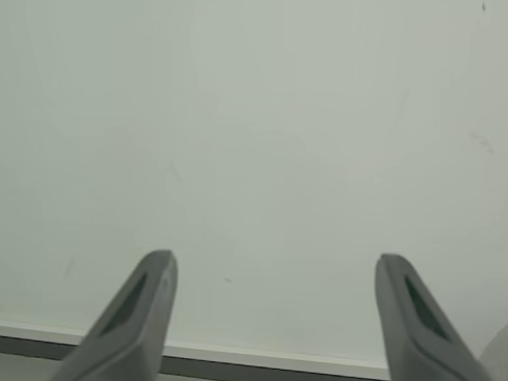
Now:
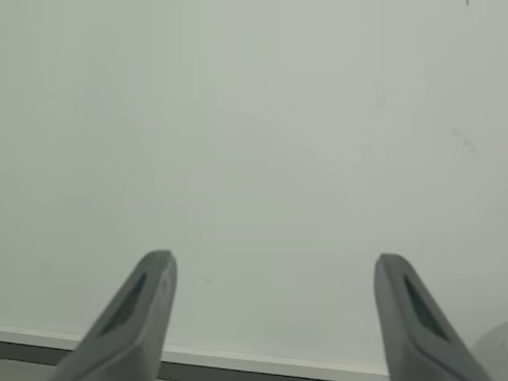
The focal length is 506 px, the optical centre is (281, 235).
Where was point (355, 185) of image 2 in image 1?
[375, 185]
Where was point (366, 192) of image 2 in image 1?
[385, 192]
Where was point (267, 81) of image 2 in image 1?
[289, 85]
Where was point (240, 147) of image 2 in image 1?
[263, 149]
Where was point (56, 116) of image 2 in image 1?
[86, 121]
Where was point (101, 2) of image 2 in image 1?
[130, 11]
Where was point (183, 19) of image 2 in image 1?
[209, 26]
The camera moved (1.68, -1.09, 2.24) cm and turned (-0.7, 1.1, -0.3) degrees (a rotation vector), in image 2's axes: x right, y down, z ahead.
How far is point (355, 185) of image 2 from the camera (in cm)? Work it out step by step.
In image 1: (375, 185)
Lens distortion: small
With the camera's turn undone = (375, 185) rotated by (0.7, -1.1, 0.3) degrees = (365, 179)
Parallax in x = 365 - 355 = 10 px
Pixels from centre = 365 - 281 = 84 px
Depth = (focal length * move right - pixels from centre * move ahead) / parallax = (506 * 1.68 - 84 * 2.24) / 10 = (850.08 - 188.16) / 10 = 661.92 / 10 = 66.2 cm
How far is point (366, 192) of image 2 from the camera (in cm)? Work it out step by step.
In image 1: (385, 192)
Lens distortion: small
With the camera's turn undone = (385, 192) rotated by (0.7, -1.1, 0.3) degrees = (375, 186)
Parallax in x = 375 - 366 = 9 px, too small to triangulate
Depth ~ 67.3 cm
